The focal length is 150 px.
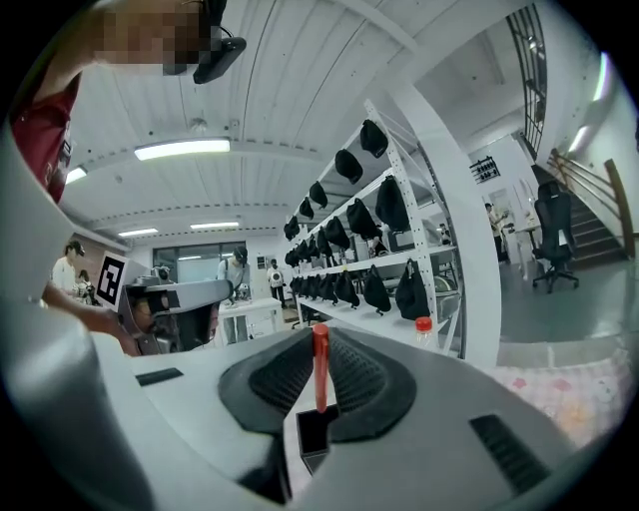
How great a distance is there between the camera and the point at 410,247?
0.829 meters

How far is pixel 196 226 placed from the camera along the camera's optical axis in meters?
3.227

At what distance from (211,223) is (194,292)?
431.7 centimetres

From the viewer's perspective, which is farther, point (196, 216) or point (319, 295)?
point (196, 216)

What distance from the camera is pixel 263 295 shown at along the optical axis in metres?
4.655

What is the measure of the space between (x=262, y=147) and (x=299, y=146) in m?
0.566

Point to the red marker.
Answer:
[320, 379]

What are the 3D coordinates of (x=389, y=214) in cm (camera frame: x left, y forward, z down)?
(-31.4, 64.4, -18.5)

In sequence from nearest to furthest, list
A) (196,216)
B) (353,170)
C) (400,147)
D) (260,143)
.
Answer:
1. (400,147)
2. (353,170)
3. (260,143)
4. (196,216)

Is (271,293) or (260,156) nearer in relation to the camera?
(260,156)

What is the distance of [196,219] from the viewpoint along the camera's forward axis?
3214 millimetres

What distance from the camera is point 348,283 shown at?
995mm

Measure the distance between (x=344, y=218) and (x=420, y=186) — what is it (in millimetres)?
638

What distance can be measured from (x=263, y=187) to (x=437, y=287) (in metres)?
3.355

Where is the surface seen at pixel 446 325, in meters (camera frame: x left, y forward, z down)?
(-0.715, 0.663, 0.409)

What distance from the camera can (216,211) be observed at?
322.8cm

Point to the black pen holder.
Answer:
[313, 434]

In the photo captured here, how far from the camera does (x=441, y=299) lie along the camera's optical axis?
66.6cm

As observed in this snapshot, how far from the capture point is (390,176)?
0.658 m
